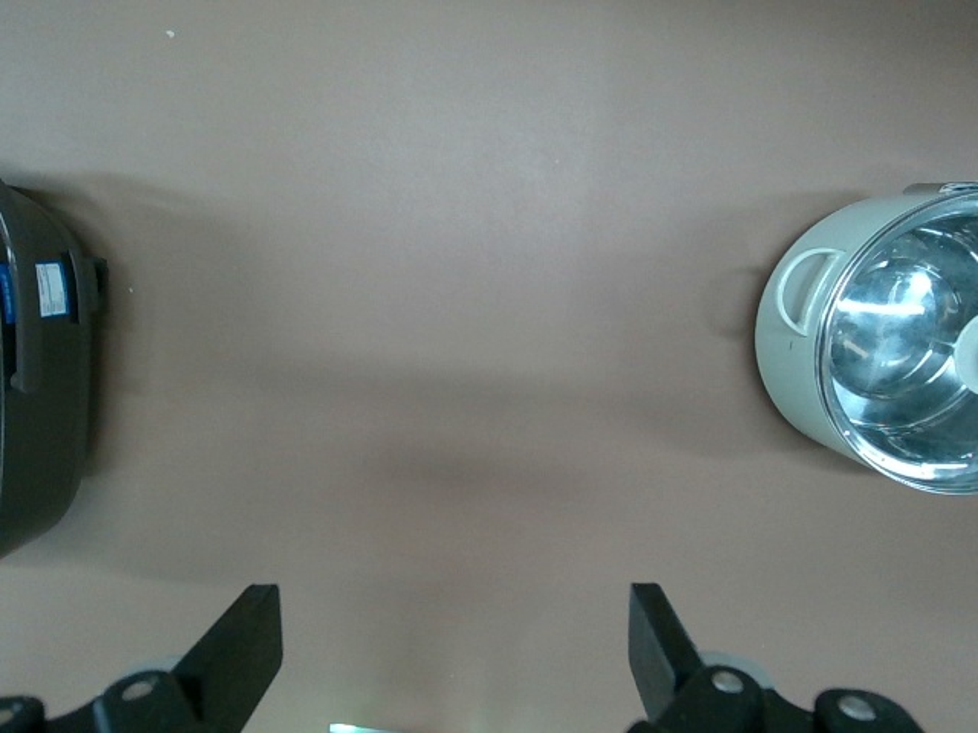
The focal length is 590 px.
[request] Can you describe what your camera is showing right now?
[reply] Your two black gripper fingers are over a plain greyish-beige surface, with a pale round container with a shiny metallic interior on the right and a dark rounded object partly visible on the left.
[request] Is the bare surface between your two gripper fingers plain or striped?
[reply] Plain
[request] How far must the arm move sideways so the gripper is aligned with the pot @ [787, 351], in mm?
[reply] right: 265 millimeters
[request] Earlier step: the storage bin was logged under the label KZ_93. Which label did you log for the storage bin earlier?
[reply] KZ_93
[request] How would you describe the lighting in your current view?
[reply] Fairly dim, with soft shadows
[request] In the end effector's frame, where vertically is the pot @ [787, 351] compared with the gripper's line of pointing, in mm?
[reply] up: 50 millimeters
